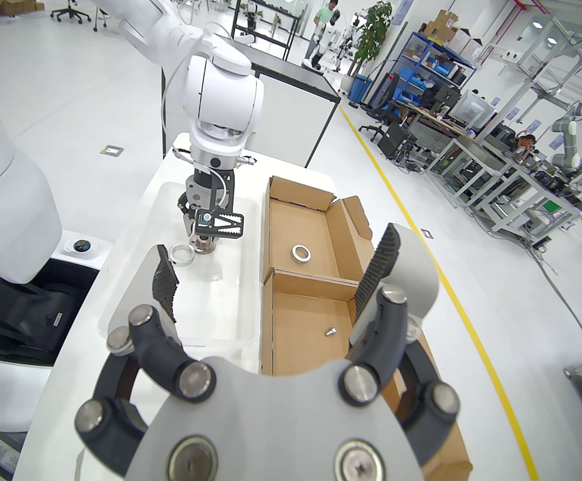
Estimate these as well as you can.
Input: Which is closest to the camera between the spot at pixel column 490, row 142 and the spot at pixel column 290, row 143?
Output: spot at pixel column 290, row 143
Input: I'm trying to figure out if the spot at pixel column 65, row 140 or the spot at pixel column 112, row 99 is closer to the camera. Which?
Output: spot at pixel column 65, row 140
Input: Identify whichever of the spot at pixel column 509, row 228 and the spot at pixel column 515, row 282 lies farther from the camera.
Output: spot at pixel column 509, row 228
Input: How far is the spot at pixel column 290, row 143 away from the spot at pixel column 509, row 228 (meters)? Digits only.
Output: 3.94
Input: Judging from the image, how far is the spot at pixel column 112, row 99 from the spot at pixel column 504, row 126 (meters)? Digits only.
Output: 6.01
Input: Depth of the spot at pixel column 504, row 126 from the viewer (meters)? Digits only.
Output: 3.62
